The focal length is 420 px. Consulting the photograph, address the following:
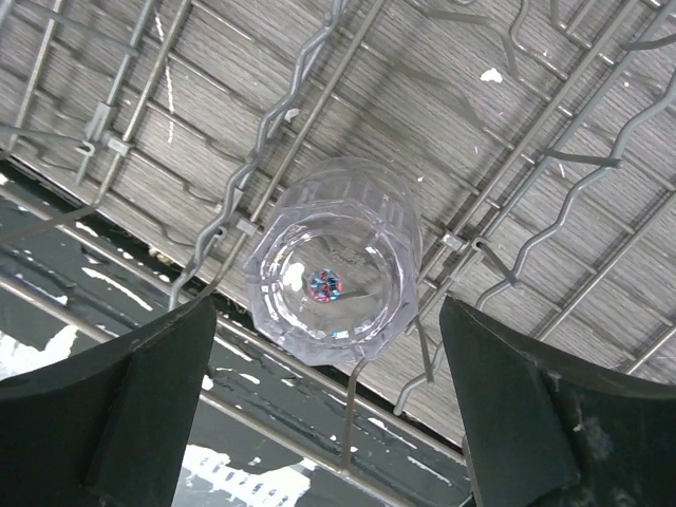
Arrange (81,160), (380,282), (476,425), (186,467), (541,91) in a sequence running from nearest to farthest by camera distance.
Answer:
(476,425) < (380,282) < (541,91) < (81,160) < (186,467)

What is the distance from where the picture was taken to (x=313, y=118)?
221mm

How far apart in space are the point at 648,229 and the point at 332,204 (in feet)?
0.614

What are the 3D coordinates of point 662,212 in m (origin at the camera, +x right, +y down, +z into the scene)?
(0.179, -0.025, 0.222)

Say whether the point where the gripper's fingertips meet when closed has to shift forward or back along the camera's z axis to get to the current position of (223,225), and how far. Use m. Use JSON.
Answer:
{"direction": "forward", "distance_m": 0.088}

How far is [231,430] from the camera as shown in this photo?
0.949 ft

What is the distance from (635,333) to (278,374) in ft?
0.734

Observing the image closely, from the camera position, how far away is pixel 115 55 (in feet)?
0.730

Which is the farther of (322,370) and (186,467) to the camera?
(186,467)

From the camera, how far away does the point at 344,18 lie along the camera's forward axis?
20.9cm

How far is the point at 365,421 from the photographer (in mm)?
283

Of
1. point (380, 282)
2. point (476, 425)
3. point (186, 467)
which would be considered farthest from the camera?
point (186, 467)

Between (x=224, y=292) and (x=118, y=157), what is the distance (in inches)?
3.92

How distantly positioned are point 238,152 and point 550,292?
200 millimetres

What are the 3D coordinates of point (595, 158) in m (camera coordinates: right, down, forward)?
(0.123, -0.047, 0.192)

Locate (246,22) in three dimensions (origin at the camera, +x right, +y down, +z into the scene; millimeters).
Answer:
(-44, -122, 213)

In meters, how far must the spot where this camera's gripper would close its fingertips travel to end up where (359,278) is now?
0.017

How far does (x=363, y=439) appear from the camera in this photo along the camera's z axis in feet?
0.941

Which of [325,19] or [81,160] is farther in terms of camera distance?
[81,160]

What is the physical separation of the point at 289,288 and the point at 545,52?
17.6cm

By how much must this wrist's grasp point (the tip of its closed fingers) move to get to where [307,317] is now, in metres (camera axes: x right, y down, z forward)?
(-0.007, 0.005, 0.008)

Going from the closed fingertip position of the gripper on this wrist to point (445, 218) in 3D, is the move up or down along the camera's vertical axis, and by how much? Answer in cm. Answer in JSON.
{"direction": "up", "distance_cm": 4.1}

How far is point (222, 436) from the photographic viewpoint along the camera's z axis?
291 millimetres

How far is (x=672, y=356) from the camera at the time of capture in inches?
9.90

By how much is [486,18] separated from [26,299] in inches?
12.62

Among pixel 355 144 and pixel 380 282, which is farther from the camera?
pixel 355 144

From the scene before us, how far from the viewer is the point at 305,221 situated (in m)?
0.154
